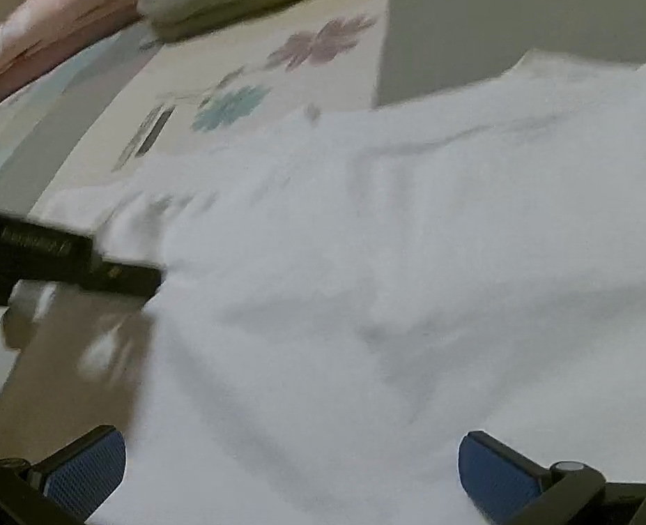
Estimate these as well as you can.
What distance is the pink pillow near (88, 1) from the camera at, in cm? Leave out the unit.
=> 89.5
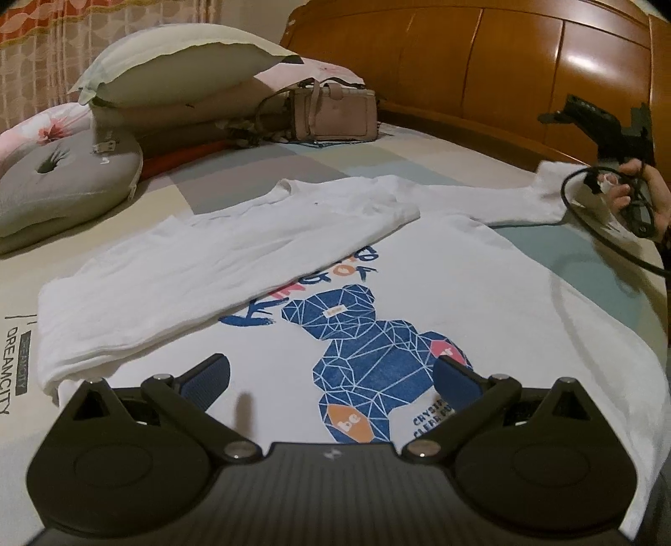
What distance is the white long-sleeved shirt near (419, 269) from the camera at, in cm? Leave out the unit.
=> 25.9
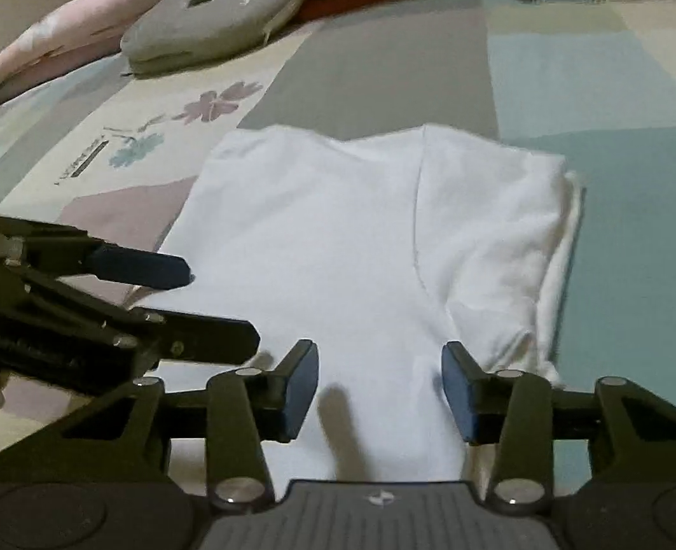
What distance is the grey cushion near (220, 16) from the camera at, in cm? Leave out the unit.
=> 61.2
